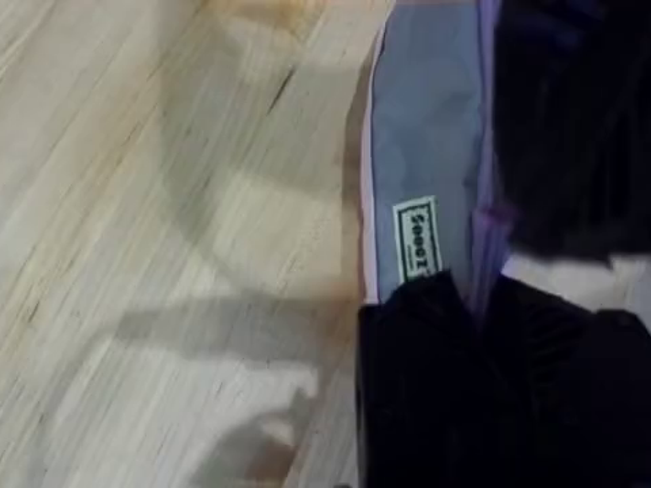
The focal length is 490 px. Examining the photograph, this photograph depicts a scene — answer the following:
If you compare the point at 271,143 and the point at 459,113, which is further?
the point at 271,143

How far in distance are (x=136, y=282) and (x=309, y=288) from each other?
88mm

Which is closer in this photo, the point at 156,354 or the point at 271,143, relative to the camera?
the point at 156,354

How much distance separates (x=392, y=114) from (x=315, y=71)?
92 mm

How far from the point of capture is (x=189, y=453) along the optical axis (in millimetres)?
239

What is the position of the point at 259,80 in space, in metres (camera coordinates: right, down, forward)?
(-0.038, -0.094, 0.288)

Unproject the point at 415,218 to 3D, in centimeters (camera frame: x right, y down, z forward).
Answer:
(3.7, -1.0, 20.3)

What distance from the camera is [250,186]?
0.272 metres

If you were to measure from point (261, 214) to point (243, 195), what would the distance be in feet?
0.047

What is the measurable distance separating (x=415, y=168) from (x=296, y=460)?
15.1 centimetres

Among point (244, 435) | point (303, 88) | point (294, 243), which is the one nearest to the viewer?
point (244, 435)

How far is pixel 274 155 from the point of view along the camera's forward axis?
278 mm

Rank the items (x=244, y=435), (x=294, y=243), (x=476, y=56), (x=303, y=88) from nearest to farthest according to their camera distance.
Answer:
(x=476, y=56), (x=244, y=435), (x=294, y=243), (x=303, y=88)

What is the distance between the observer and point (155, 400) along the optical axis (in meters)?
0.244

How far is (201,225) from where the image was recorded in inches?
10.46

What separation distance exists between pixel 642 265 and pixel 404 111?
0.570ft

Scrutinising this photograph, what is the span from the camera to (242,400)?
24.6 centimetres

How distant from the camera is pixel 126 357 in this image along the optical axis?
0.813ft

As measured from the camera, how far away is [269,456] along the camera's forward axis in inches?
9.48

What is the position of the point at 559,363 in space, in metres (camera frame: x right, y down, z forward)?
(0.061, 0.031, 0.126)

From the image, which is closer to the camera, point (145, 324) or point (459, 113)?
point (459, 113)

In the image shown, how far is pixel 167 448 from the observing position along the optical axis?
9.41 inches

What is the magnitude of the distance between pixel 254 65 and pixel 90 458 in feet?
0.729
